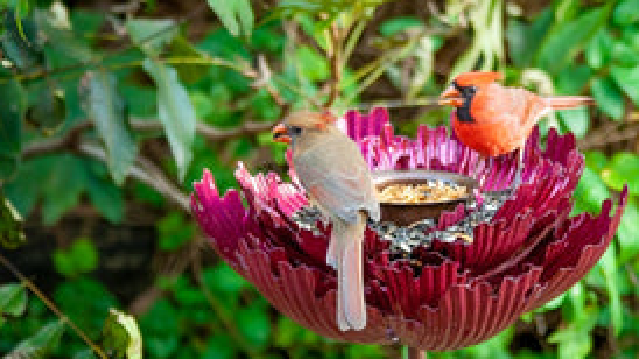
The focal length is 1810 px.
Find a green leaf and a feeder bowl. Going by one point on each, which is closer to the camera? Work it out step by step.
Green leaf: pixel (173, 113), depth ≈ 184.0 cm
Feeder bowl: pixel (427, 199), depth ≈ 154.8 cm
Compare the depths: 154.8 < 184.0
Answer: feeder bowl
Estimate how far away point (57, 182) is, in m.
2.512
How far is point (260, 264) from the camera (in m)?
1.480
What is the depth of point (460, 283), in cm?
146.1
